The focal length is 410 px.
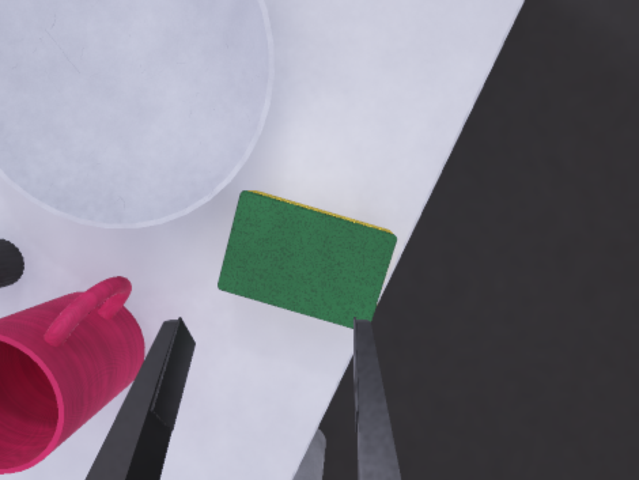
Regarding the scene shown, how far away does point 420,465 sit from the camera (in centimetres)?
95.2

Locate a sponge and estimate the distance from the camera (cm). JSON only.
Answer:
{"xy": [305, 259], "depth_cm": 23.7}

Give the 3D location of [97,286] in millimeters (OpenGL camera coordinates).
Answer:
(-118, -25, -224)

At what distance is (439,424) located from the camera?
3.073ft

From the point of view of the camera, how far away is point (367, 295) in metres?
0.24

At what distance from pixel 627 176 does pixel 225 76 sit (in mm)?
918

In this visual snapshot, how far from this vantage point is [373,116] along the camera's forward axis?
0.26 m

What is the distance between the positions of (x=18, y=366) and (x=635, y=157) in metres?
1.06

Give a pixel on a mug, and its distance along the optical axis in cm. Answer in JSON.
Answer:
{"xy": [12, 395], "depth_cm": 26.1}

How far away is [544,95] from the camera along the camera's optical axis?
0.84 meters

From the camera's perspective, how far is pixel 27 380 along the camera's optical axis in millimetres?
275

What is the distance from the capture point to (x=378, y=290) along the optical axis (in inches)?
9.29

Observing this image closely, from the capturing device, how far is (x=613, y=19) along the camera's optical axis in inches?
32.04

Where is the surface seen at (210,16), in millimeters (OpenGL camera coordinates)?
(-64, 131, -252)
